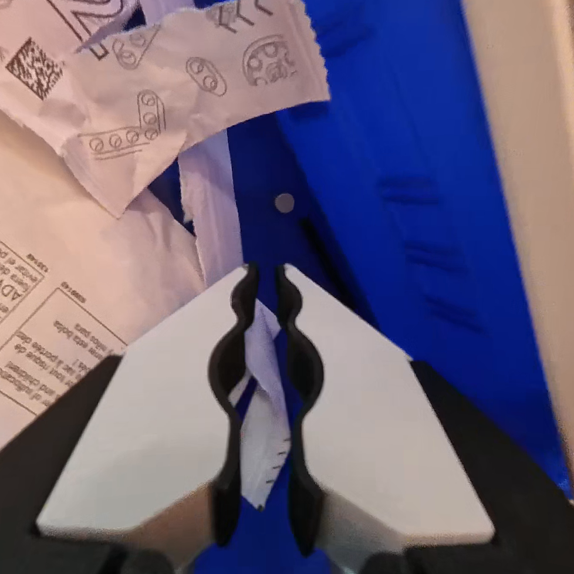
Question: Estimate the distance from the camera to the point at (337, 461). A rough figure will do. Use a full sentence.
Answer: The point at (337, 461) sits 7 cm from the camera.

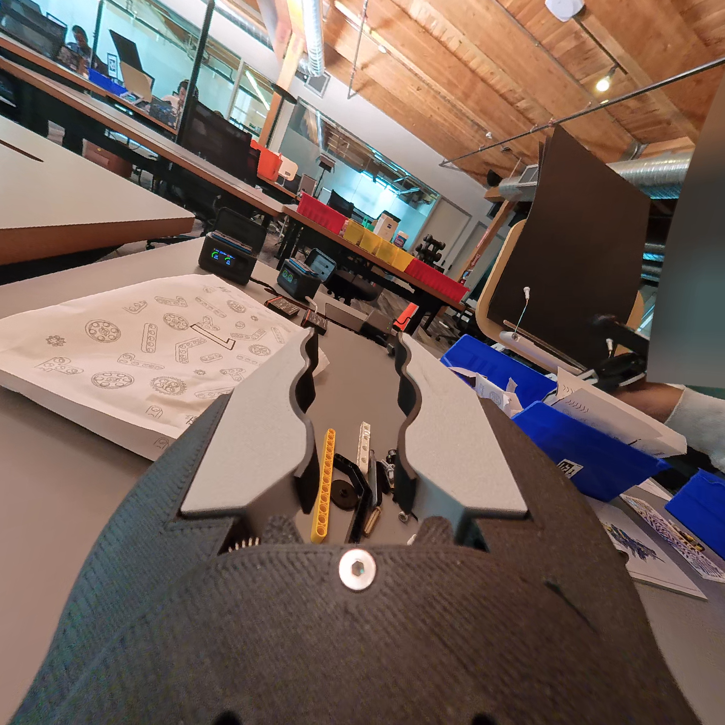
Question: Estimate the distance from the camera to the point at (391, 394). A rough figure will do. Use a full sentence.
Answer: The point at (391, 394) sits 42 cm from the camera.

